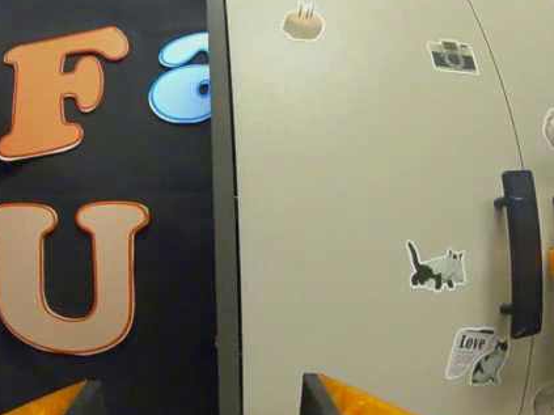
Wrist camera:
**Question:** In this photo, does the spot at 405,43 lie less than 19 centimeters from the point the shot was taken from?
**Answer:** No.

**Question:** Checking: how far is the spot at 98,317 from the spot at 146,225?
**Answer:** 208 millimeters.

